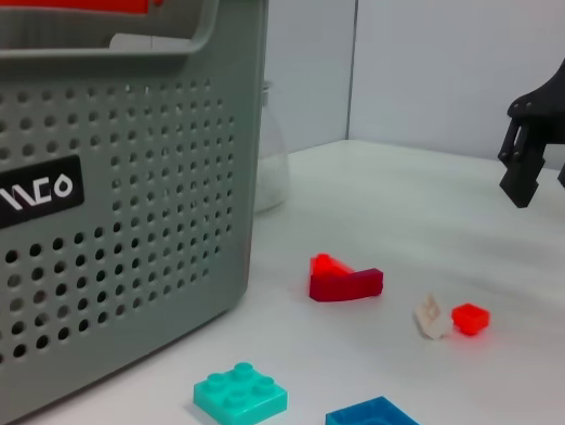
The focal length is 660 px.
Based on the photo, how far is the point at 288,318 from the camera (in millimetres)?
399

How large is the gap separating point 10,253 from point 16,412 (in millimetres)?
71

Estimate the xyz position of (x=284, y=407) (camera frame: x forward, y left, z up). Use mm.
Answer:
(307, -1, -90)

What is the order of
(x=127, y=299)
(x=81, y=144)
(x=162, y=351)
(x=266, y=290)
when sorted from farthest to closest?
(x=266, y=290) > (x=162, y=351) > (x=127, y=299) > (x=81, y=144)

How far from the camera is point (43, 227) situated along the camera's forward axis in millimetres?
267

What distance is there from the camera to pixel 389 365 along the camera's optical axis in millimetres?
350

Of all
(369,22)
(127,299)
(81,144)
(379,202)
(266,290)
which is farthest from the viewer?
(369,22)

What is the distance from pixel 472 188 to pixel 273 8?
30.8 centimetres

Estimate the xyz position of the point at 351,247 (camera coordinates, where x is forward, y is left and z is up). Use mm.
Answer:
(526, -55, -28)

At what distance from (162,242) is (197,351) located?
0.068 metres

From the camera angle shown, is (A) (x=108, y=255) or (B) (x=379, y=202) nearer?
(A) (x=108, y=255)

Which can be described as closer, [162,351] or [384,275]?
[162,351]

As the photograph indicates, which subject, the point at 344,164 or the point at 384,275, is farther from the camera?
the point at 344,164

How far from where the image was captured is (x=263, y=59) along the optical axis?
1.204 ft

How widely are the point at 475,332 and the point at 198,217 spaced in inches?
6.85

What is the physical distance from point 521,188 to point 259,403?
210 mm

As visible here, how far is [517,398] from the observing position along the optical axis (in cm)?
32.6

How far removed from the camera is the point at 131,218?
30.5 centimetres

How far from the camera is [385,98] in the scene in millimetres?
931

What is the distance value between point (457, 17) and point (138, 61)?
26.08 inches

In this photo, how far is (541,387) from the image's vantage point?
33.7 cm

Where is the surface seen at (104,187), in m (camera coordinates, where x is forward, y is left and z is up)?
(0.288, 0.078, 0.011)

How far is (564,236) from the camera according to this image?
22.57 inches
